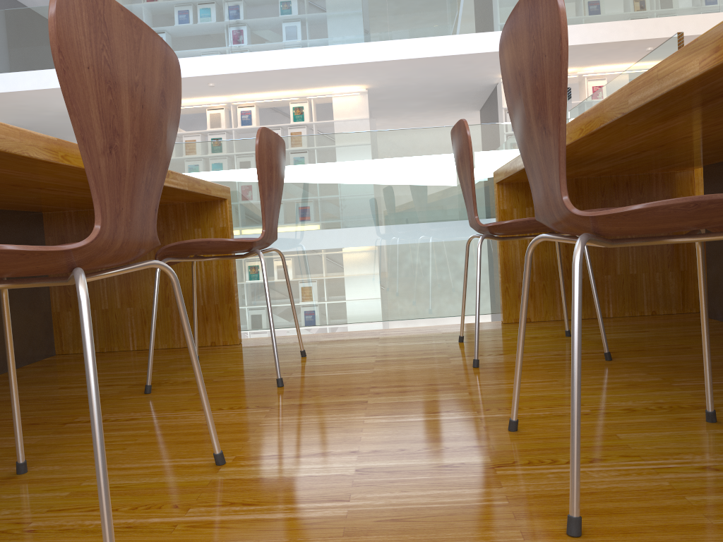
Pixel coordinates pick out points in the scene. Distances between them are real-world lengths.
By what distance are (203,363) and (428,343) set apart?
2.50 feet

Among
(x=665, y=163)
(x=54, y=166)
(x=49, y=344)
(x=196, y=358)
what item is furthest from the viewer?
(x=49, y=344)

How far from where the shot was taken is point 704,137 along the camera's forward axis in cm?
143

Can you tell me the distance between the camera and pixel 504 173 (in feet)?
7.37

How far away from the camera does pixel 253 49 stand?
23.6ft

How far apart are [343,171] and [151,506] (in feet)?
5.75

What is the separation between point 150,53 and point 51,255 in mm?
325

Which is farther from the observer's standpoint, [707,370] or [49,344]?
[49,344]

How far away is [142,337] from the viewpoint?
242cm

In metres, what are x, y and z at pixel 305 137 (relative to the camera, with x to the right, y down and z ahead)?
(-0.22, -0.53, 2.49)

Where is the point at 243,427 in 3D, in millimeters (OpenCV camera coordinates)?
(-246, 327, 1310)

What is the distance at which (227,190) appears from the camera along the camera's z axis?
7.78ft

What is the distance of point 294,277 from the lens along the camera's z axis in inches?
99.2

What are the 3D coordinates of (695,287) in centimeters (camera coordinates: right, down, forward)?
(130, 6, 244)

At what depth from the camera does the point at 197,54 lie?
7.24 metres

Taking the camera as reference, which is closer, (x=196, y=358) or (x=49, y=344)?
(x=196, y=358)

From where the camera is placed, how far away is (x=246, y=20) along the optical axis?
7.19 m

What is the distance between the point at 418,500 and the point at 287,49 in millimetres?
6854

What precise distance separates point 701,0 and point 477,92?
2.95m

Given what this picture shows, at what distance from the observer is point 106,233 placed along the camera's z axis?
2.63 feet

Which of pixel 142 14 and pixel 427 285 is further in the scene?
pixel 142 14

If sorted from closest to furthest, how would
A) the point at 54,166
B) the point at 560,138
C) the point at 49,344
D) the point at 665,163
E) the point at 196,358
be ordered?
the point at 560,138
the point at 196,358
the point at 54,166
the point at 665,163
the point at 49,344

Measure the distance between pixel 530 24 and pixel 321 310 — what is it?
5.94 ft
